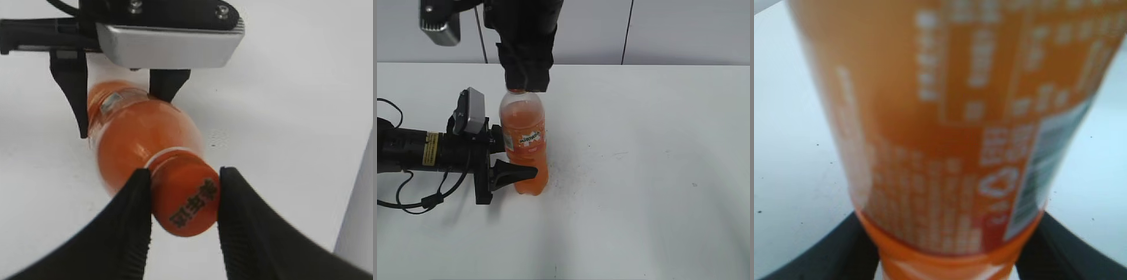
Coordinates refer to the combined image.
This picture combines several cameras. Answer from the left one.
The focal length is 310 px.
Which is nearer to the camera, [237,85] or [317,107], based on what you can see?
[237,85]

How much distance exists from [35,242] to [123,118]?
0.832ft

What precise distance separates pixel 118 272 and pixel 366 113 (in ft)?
1.605

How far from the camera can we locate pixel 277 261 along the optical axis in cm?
6.6

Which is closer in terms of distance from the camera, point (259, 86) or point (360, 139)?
point (259, 86)

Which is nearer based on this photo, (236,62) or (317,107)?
(236,62)

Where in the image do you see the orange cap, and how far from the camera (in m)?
[188, 200], 0.115 m

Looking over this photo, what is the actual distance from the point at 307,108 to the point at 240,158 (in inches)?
4.64

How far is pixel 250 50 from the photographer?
380mm

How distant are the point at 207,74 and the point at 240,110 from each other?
0.212 ft

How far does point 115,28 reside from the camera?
0.458 feet

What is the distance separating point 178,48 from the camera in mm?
156

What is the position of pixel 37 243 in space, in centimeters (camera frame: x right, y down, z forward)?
(-15.9, 11.0, 34.4)

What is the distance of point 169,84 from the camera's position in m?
0.255

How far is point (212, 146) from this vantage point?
15.44 inches

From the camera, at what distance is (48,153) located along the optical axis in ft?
1.075

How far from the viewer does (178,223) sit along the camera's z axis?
0.116m

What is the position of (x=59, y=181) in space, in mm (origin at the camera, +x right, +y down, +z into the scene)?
(-135, 44, 338)
